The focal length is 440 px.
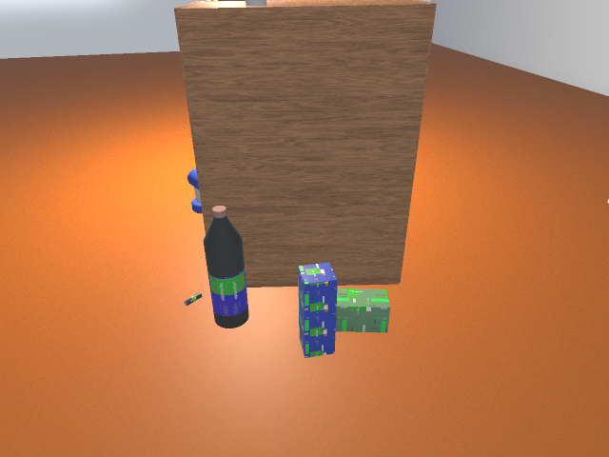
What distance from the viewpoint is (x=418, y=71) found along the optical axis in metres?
0.943

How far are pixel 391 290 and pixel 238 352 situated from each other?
453mm

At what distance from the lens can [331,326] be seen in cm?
96.1

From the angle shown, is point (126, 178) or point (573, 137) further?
point (573, 137)

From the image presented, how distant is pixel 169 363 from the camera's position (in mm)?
982

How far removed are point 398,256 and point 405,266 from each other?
0.137 metres

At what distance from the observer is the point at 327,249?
3.822 feet

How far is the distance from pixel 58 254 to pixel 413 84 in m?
1.162

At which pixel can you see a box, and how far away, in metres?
(317,308), 0.928 metres

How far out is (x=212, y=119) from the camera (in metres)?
0.979

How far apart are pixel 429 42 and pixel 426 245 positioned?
2.198 feet

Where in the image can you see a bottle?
[225, 270]

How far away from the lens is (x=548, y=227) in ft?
4.922

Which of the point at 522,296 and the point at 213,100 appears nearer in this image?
the point at 213,100

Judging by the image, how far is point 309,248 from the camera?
116.1 centimetres

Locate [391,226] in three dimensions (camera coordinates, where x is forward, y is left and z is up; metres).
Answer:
(1.134, -0.224, 0.006)

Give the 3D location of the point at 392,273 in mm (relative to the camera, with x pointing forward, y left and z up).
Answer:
(1211, -242, -125)

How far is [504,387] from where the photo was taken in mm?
924

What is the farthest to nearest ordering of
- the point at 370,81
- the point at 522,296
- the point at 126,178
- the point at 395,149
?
the point at 126,178
the point at 522,296
the point at 395,149
the point at 370,81
